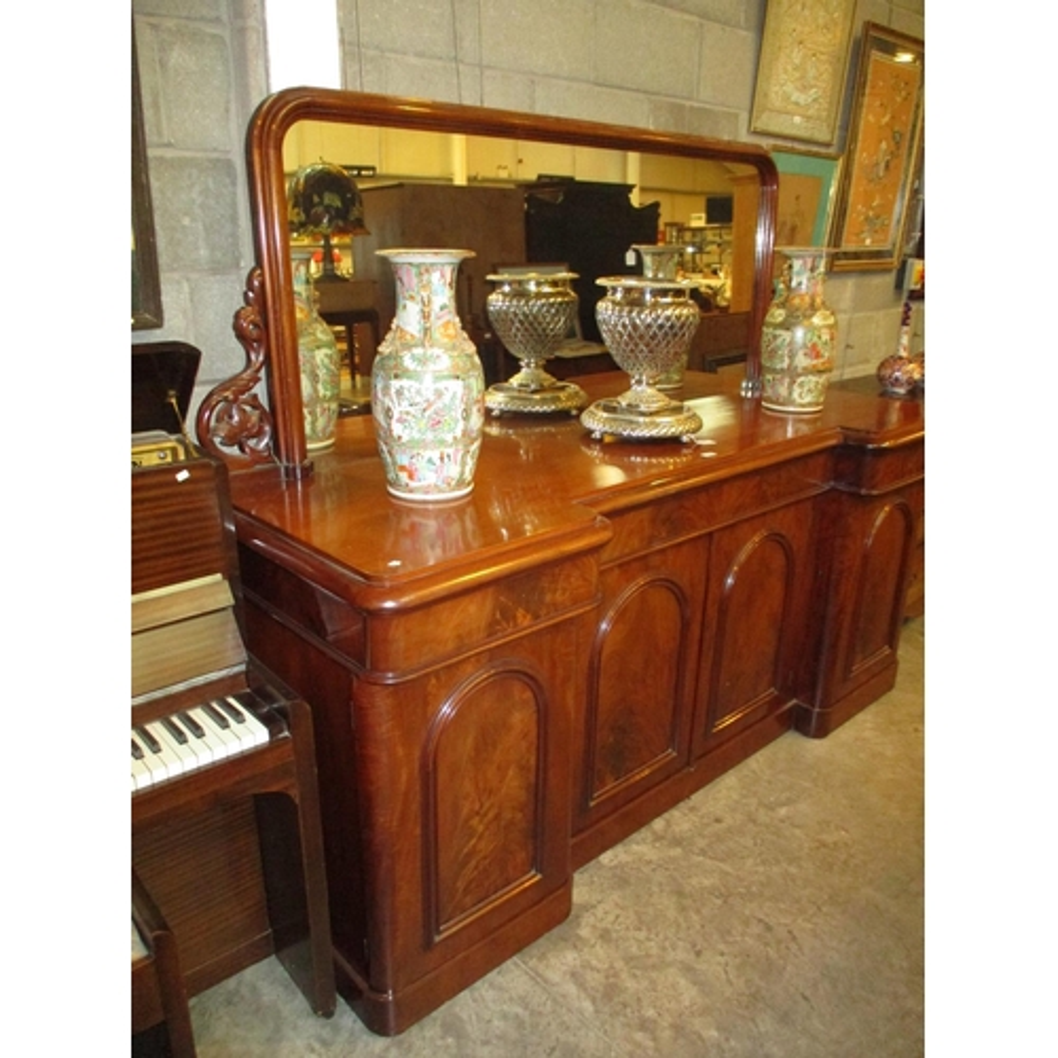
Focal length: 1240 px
Now determine: the upright piano or the mirror wooden frame at [274, 271], which is farther from the camera? Tell me briefly.
The mirror wooden frame sits farther back.
Along whichever side is longest, how long is the tall oriental vase at [428, 384], in m? No need to be exact. Tell me briefly.
0.6 m, roughly.
Compute the depth of the mahogany sideboard in camera coordinates. Report lengths in m. No need to be exact. Tell me briefly.
Its depth is about 3.1 m.
Width of the tall oriental vase at [428, 384] please. Report lengths in m. No need to be exact. Tell me briefly.
Best guess: 0.3 m.
Say the depth of the tall oriental vase at [428, 384]. Report lengths in m. No need to be exact. Tell me briefly.
Close to 2.9 m.
